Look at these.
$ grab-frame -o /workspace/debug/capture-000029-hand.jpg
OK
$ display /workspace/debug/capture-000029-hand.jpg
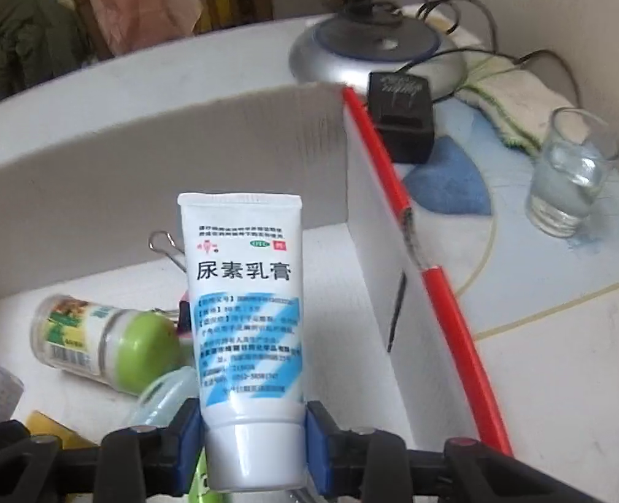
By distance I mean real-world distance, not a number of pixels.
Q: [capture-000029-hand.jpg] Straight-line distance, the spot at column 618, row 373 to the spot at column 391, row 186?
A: 0.195 meters
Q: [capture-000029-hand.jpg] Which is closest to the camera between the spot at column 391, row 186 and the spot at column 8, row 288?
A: the spot at column 391, row 186
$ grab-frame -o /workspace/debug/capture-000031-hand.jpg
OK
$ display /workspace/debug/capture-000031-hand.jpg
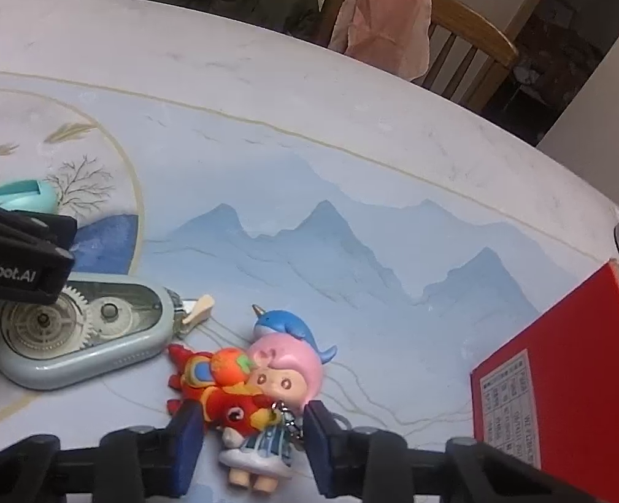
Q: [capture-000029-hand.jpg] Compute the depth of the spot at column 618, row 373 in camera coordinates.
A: 0.232 meters
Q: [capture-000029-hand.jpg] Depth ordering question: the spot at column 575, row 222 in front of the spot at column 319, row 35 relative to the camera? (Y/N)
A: Y
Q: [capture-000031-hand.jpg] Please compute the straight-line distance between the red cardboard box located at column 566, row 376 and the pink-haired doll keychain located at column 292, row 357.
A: 0.121 meters
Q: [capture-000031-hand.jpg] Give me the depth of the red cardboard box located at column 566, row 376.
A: 0.173 meters
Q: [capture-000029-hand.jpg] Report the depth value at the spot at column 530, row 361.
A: 0.242 meters
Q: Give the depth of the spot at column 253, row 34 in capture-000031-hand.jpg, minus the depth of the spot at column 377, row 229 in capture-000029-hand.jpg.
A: 0.198 meters
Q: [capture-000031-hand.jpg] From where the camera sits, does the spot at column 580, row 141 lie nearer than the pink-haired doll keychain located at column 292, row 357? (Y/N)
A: N
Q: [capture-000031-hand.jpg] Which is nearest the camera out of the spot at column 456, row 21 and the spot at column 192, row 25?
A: the spot at column 192, row 25
